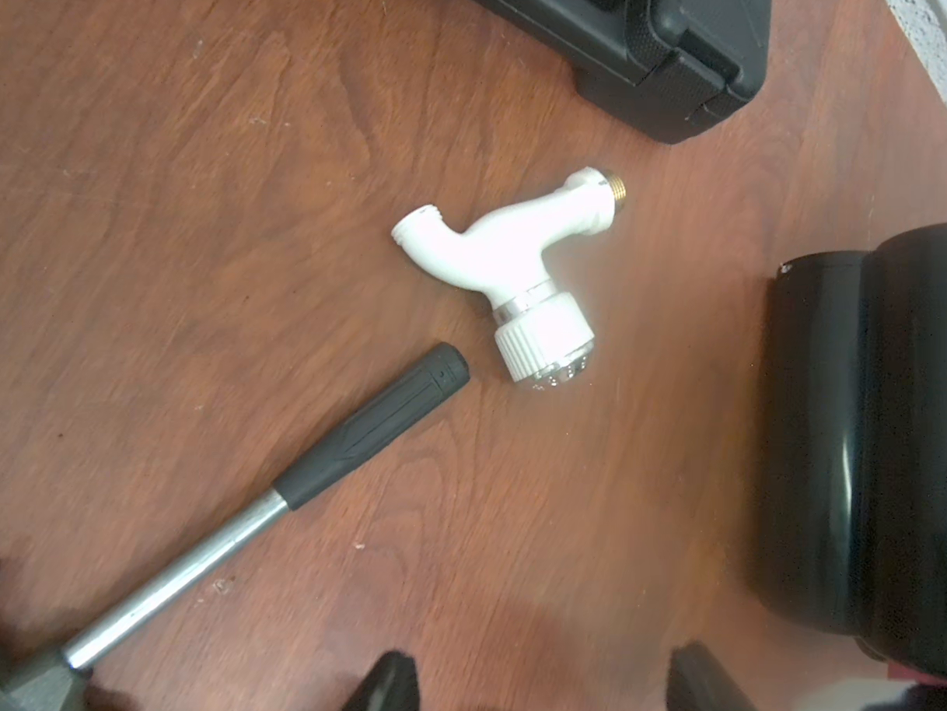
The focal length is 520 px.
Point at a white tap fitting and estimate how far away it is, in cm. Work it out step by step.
Pixel: (490, 261)
Edges: (507, 206), (548, 386)
Apparent size = sqrt((548 - 507)**2 + (386 - 206)**2) = 185 px
True size ~ 7.1 cm
Depth = focal length * true size / apparent size = 520 * 7.1 / 185 = 20.0 cm
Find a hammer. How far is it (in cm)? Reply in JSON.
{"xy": [23, 702], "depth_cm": 13.6}
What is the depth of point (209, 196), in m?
0.175
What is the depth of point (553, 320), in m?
0.206
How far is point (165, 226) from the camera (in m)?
0.168
